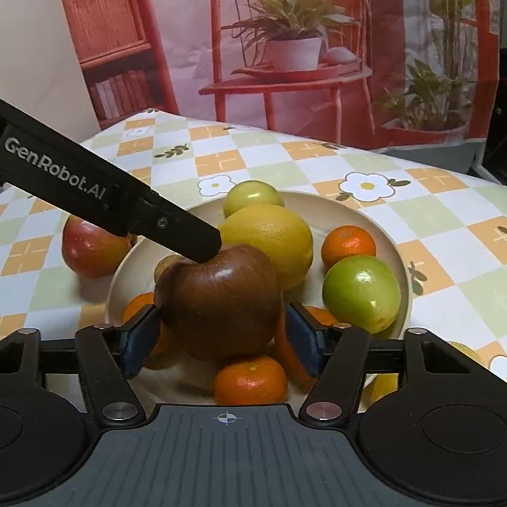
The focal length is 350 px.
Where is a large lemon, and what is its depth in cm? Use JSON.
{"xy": [278, 231], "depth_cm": 20.4}
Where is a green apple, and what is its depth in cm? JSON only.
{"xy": [250, 192], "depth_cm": 25.6}
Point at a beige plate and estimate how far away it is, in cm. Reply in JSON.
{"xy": [183, 380], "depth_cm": 18.9}
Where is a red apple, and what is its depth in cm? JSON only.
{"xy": [93, 252], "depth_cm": 24.3}
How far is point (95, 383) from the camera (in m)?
0.065
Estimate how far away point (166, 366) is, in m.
0.194
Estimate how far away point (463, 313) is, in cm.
18.9
